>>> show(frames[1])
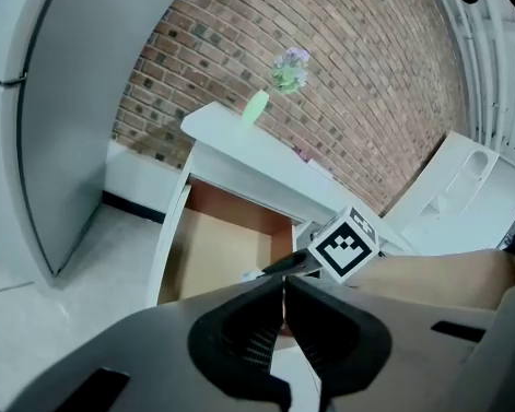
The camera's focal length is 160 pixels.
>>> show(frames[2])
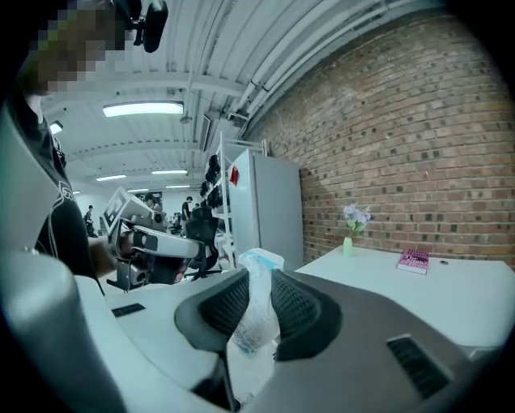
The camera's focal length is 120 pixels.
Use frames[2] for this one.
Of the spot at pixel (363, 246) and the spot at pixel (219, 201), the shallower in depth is the spot at pixel (363, 246).
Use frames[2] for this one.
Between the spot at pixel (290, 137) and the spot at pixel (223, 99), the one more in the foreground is the spot at pixel (290, 137).
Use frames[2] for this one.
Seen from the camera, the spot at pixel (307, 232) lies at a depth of 1.254 meters.
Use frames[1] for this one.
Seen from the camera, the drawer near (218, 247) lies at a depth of 0.423 meters.
